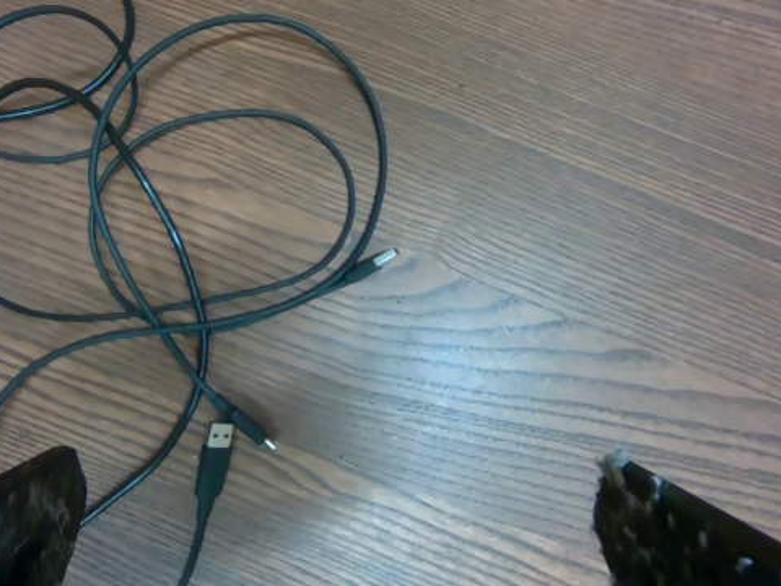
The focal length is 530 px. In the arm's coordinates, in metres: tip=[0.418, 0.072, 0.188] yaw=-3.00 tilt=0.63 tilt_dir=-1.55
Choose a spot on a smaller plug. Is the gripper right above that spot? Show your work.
Smaller plug: at (381, 258)
Spot straight below the gripper: (313, 416)
Offset right in the image ≈ 0.037 m
Offset up in the image ≈ 0.088 m
Image right, in the arm's axes = (cos(yaw), sin(yaw)) = (cos(-3.00), sin(-3.00)) = (-0.990, -0.141)
Image up, in the arm's axes = (-sin(yaw), cos(yaw)) = (0.141, -0.990)
Move = offset right · image right + offset up · image up = 0.037 · (-0.990, -0.141) + 0.088 · (0.141, -0.990) = (-0.024, -0.092) m
Goal = tip + move = (0.418, 0.072) + (-0.024, -0.092) = (0.394, -0.020) m
Distance to move = √((-0.024)² + (-0.092)²) = 0.095 m
Lined up (within 0.02 m)? 0.095 ≥ 0.02, so no
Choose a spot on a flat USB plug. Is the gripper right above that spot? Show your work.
Flat USB plug: at (218, 440)
Spot straight below the gripper: (313, 416)
Offset right in the image ≈ -0.048 m
Offset up in the image ≈ -0.011 m
Image right, in the arm's axes = (cos(yaw), sin(yaw)) = (cos(-3.00), sin(-3.00)) = (-0.990, -0.141)
Image up, in the arm's axes = (-sin(yaw), cos(yaw)) = (0.141, -0.990)
Move = offset right · image right + offset up · image up = -0.048 · (-0.990, -0.141) + (-0.011) · (0.141, -0.990) = (0.046, 0.018) m
Goal = tip + move = (0.418, 0.072) + (0.046, 0.018) = (0.464, 0.090) m
Distance to move = √(0.046² + 0.018²) = 0.049 m
Lined up (within 0.02 m)? 0.049 ≥ 0.02, so no
